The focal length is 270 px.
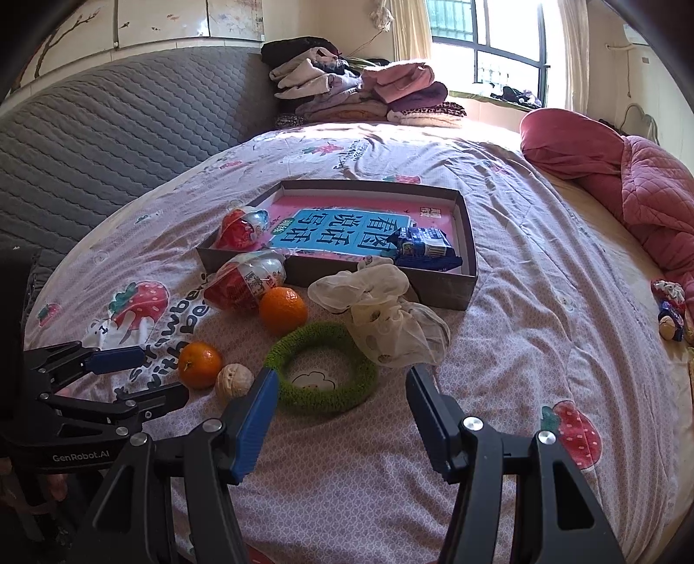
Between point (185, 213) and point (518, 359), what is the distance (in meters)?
0.57

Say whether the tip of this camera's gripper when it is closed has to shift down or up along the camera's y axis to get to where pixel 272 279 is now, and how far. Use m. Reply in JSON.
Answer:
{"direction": "up", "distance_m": 0.056}

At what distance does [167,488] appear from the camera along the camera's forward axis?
5.6 cm

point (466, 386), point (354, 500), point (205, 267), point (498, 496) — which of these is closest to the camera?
point (498, 496)

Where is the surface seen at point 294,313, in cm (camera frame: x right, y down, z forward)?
(-3.8, 0.8, 19.8)

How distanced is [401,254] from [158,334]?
256 millimetres

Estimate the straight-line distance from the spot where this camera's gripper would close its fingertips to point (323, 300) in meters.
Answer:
0.06

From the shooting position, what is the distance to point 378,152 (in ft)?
1.93

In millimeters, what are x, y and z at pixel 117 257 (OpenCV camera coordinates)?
(-403, -82, 340)

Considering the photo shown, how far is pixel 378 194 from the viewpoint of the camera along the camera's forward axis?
1.294 feet

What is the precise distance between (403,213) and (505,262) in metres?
0.16

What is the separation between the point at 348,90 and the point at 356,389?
4.695ft

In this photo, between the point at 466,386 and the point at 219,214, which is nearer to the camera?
the point at 466,386

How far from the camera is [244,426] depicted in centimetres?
7.6

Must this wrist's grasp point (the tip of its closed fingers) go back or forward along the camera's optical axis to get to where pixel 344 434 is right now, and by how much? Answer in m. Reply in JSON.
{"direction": "forward", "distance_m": 0.029}

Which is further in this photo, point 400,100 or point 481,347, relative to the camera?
point 400,100

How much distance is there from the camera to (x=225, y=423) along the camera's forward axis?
76 mm

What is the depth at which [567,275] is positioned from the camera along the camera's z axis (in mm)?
245

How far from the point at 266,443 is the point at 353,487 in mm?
63

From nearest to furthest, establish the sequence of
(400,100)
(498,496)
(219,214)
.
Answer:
(498,496)
(219,214)
(400,100)

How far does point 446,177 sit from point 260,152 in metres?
0.56

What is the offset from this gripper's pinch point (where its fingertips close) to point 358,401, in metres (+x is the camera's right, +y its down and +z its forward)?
(0.008, 0.026, 0.033)

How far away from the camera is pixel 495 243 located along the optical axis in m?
0.30

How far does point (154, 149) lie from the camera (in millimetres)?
612

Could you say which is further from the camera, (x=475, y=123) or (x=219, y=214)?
(x=475, y=123)

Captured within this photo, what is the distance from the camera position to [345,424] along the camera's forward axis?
0.16 m

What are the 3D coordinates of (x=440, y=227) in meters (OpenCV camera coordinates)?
(0.125, -0.098, 0.321)
